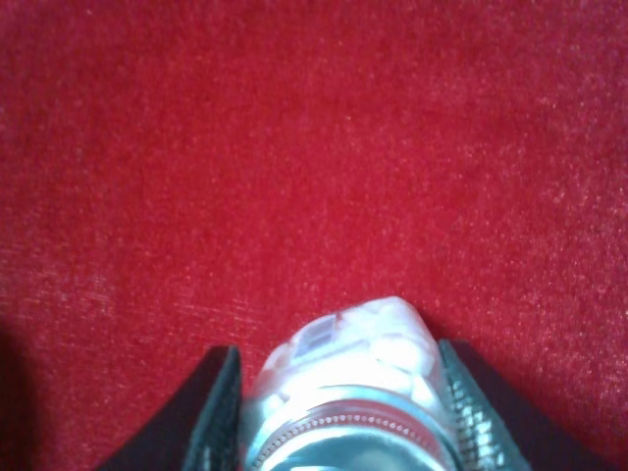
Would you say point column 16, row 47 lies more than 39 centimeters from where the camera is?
No.
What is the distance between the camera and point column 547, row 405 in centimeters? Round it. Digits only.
16
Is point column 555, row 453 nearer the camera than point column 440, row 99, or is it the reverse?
point column 555, row 453
